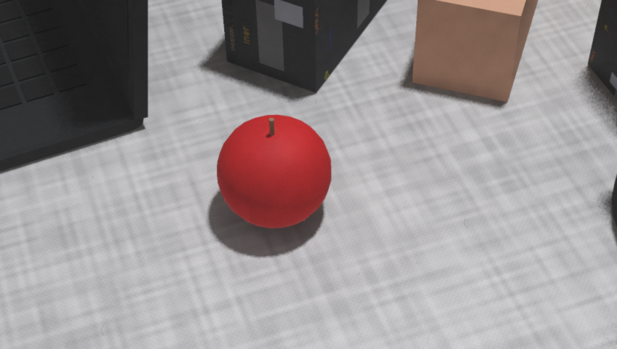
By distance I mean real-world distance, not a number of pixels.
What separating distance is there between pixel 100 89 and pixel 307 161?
0.512ft

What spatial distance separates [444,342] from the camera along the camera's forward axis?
0.556 meters

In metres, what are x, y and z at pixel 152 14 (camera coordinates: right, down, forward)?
(-0.099, -0.101, 0.728)

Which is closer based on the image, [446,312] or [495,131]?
[446,312]

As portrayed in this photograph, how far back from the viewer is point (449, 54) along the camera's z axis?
2.156ft

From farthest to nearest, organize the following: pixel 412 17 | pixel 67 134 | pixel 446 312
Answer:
pixel 412 17
pixel 67 134
pixel 446 312

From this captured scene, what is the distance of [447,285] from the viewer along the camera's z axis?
1.901 feet

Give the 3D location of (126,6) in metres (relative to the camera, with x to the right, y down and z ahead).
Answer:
(-0.096, -0.089, 0.607)

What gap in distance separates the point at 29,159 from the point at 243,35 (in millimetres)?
142

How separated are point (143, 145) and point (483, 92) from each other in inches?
7.83

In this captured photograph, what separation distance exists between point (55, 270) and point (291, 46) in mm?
185

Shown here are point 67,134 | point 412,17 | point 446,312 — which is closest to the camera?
point 446,312

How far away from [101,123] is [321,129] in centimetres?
12.4

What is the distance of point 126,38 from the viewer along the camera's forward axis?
623mm

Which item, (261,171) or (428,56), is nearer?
(261,171)

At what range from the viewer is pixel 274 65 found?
0.677 m

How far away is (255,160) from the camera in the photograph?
1.870 feet

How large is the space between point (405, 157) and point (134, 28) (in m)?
0.164

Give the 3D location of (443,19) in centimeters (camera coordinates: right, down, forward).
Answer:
(7.5, -8.7, 64.0)

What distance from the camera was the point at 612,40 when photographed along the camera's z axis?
0.654 metres

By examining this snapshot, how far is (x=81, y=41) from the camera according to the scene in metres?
0.694

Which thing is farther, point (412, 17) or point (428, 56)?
point (412, 17)

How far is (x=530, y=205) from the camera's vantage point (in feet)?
2.017
